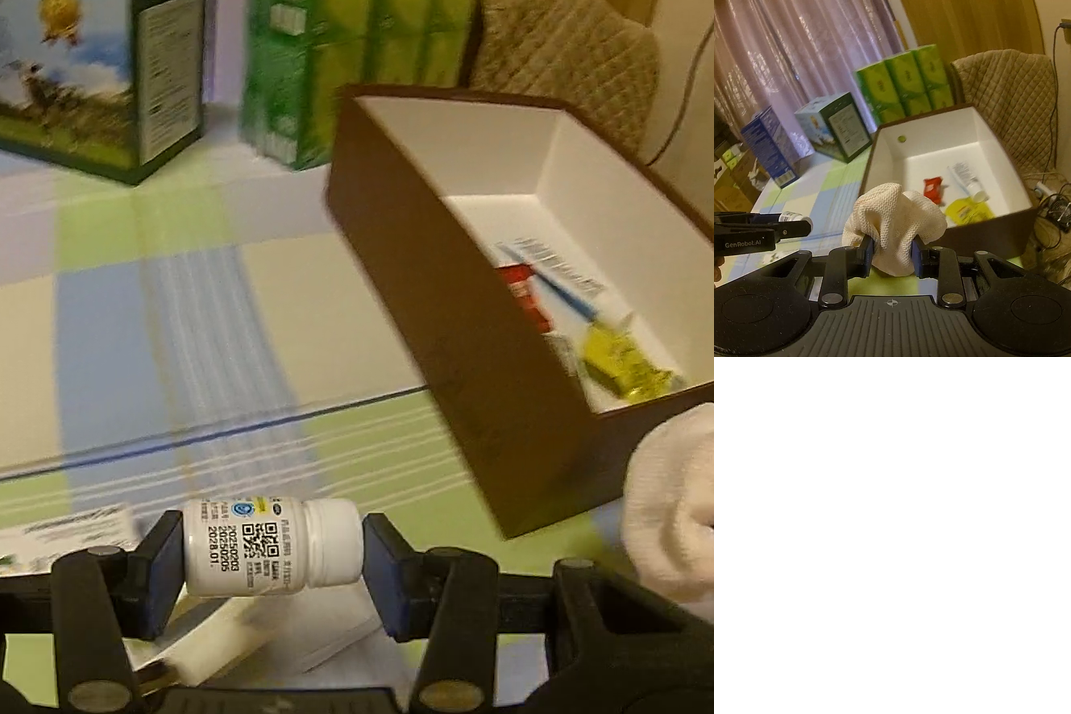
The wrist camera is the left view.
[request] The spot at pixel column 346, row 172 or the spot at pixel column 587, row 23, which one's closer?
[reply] The spot at pixel column 346, row 172
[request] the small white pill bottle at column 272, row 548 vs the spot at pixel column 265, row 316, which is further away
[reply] The spot at pixel column 265, row 316
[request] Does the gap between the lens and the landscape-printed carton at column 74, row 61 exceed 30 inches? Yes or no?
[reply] No
